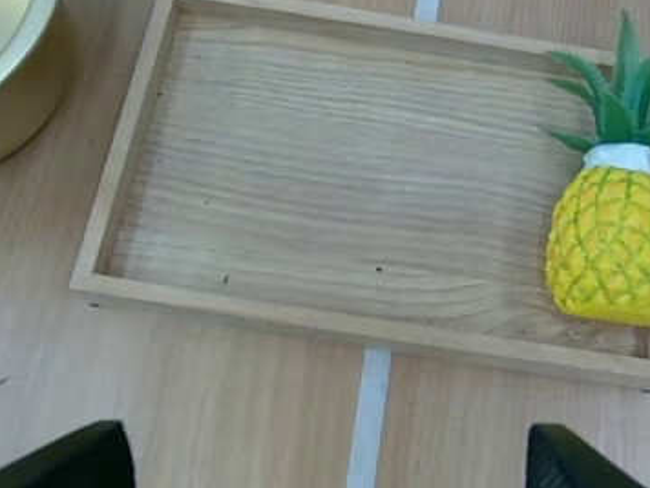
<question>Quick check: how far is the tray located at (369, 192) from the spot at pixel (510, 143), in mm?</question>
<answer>Somewhere around 74 mm.</answer>
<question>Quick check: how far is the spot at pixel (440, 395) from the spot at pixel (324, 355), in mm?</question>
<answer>Somewhere around 55 mm.</answer>
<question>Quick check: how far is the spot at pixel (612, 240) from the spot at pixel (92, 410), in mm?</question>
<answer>Somewhere around 230 mm.</answer>
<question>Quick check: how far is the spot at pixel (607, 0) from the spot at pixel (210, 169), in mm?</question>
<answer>Somewhere around 232 mm.</answer>
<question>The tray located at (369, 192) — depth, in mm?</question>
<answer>Maybe 338 mm.</answer>
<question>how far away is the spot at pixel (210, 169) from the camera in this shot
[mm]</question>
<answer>I'd say 345 mm.</answer>
